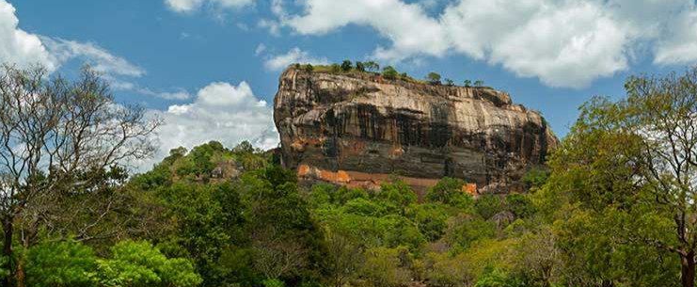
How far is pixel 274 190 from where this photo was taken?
4408 cm

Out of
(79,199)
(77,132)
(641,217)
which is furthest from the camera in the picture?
(79,199)

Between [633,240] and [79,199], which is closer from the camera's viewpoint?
[633,240]

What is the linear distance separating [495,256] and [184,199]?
2097cm

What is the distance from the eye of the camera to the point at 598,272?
91.7ft

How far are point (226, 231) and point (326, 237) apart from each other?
30.8ft

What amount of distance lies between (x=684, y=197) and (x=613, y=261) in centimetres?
391

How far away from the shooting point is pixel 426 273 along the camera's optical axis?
2717 inches

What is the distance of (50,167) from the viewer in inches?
1114

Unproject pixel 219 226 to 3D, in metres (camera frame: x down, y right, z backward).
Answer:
(4.71, -7.29, -39.47)

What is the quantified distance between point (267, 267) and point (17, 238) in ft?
46.9

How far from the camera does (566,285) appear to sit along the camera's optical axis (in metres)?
43.4

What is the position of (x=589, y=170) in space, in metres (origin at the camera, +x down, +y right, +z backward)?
(1.12, 9.76, -26.61)

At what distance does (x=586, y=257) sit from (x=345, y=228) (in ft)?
114

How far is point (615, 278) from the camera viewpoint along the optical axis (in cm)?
2870

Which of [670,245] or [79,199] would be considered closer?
[670,245]

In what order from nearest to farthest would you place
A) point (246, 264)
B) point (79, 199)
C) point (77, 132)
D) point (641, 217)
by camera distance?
point (641, 217) → point (77, 132) → point (79, 199) → point (246, 264)

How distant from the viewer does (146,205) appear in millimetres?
40290

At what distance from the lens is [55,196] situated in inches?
1126

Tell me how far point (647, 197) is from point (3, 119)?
82.3 feet

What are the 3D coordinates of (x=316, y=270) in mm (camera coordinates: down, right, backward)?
(7863, -1925, -42436)

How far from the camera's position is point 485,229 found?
238 feet

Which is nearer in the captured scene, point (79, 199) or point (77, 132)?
point (77, 132)
